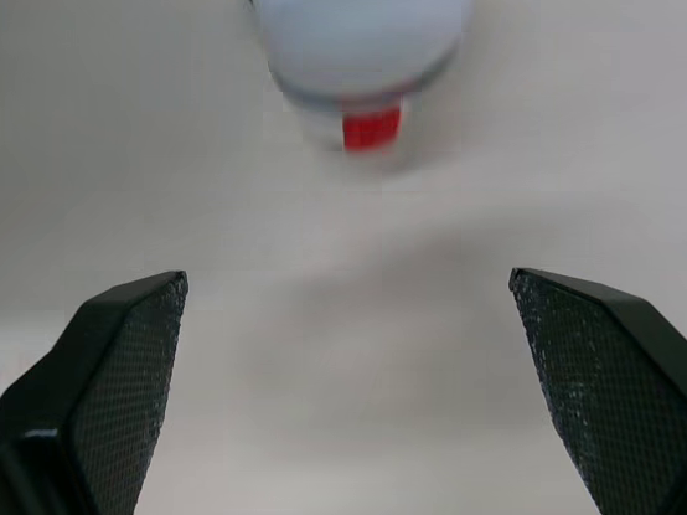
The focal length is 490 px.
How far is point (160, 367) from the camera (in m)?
0.085
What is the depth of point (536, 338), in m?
0.094
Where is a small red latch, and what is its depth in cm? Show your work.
Location: (372, 129)
Opposite edges: (344, 135), (400, 124)
Span in pixels = √((400 - 344)² + (135 - 124)²) = 57 px
Actual span ≈ 1.7 cm
Distance from the camera = focal length · actual span / span in pixels = 490 · 1.7 / 57 = 14.6 cm
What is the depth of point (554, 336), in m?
0.087
